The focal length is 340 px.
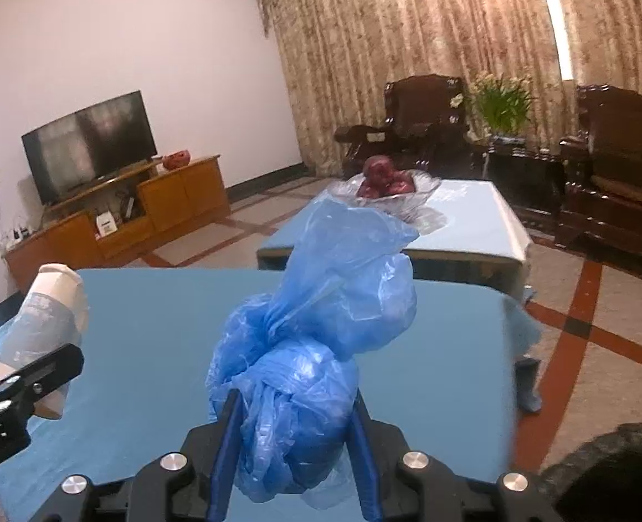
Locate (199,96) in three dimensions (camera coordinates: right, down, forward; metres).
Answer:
(-1.193, -1.739, 3.074)

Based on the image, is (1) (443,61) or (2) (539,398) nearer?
(2) (539,398)

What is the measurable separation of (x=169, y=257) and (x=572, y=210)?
267.3cm

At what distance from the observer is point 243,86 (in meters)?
3.410

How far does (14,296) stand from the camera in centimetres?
209.4

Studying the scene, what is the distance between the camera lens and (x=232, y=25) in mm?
3131

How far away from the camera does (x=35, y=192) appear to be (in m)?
2.147

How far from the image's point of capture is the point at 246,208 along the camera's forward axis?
3234 mm

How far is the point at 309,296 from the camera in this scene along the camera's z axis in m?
0.129

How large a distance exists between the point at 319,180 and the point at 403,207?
10.373ft

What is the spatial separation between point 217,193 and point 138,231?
830 millimetres

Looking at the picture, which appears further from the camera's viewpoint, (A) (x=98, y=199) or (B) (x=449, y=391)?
(A) (x=98, y=199)

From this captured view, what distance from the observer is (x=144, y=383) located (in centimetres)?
40.4

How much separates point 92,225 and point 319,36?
9.534ft

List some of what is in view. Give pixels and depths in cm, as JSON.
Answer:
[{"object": "knotted bag", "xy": [309, 352], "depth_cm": 11.7}]

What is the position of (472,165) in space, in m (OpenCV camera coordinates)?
(1.108, -0.727, 2.268)

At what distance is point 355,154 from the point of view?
2558 mm
